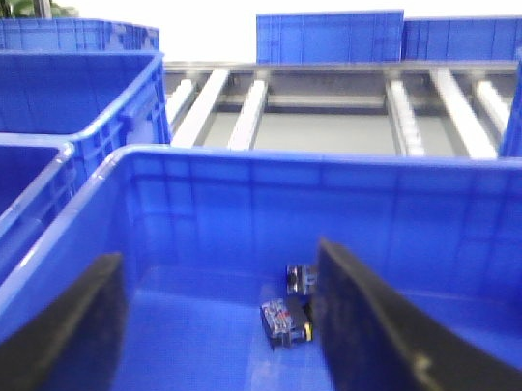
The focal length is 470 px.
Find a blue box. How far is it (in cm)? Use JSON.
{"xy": [327, 38], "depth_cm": 125.1}
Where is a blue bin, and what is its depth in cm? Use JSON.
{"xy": [207, 224], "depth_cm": 50.7}
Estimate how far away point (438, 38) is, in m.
1.395
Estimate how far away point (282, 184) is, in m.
0.461
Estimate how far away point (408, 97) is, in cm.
97.2
